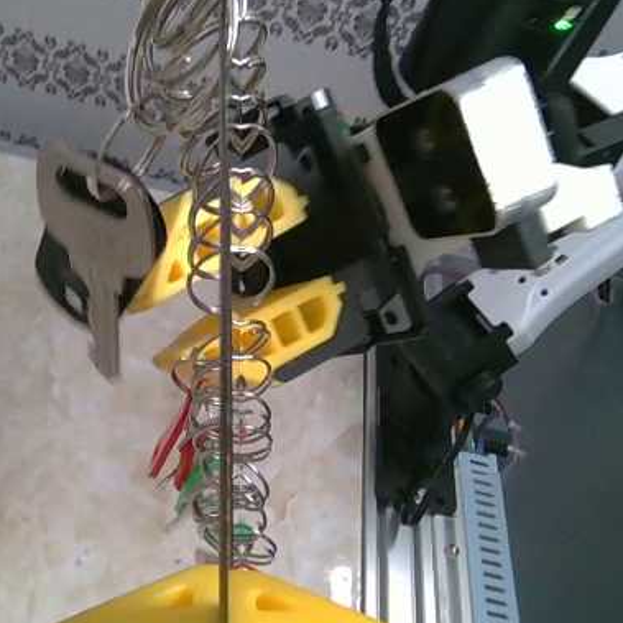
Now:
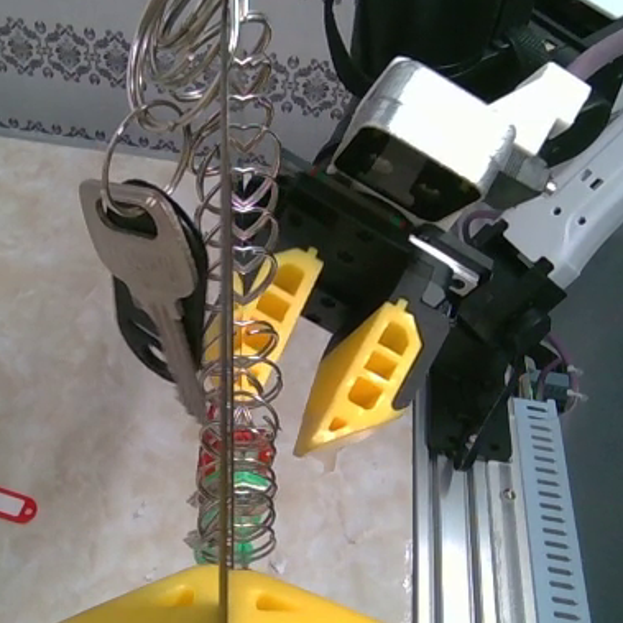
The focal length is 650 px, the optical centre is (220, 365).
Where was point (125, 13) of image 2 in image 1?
[90, 27]
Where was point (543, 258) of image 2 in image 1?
[504, 324]
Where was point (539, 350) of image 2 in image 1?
[487, 408]
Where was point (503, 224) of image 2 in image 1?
[469, 285]
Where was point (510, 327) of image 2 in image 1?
[464, 387]
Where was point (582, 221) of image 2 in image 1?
[544, 292]
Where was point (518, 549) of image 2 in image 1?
[461, 607]
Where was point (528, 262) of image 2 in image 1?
[487, 324]
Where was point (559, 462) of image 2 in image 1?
[500, 518]
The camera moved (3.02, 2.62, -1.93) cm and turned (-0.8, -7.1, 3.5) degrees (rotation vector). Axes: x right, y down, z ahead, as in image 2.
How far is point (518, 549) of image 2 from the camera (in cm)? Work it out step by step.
In image 1: (461, 607)
Lens distortion: small
Without the rotation = (461, 607) rotated by (0.8, 7.1, -3.5) degrees = (571, 592)
Disparity in x = 571 - 518 = 53 px
Pixels from centre = 571 - 220 = 351 px
Depth = (focal length · move right - pixels from centre · move ahead) / disparity = (650 · 3.02 - 351 · (-1.93)) / 53 = (1963 - (-677.43)) / 53 = 2640.43 / 53 = 49.8 cm
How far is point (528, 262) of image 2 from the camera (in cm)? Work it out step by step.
In image 1: (487, 324)
Lens distortion: small
Without the rotation = (487, 324) rotated by (0.8, 7.1, -3.5) degrees = (583, 292)
Disparity in x = 583 - 528 = 55 px
Pixels from centre = 583 - 220 = 363 px
Depth = (focal length · move right - pixels from centre · move ahead) / disparity = (650 · 3.02 - 363 · (-1.93)) / 55 = (1963 - (-700.59)) / 55 = 2663.59 / 55 = 48.4 cm
